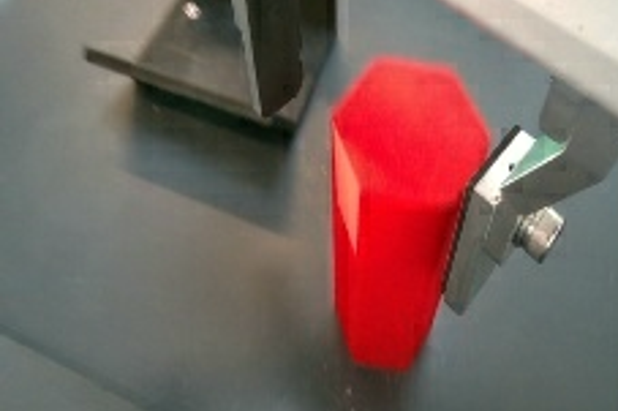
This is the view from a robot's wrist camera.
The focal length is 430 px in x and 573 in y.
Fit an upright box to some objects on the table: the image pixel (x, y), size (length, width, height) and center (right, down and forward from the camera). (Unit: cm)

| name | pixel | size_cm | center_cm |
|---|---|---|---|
| red hexagonal block | [409, 137] | [4.6, 4.5, 10.2] | [3.5, 1.7, 17.3] |

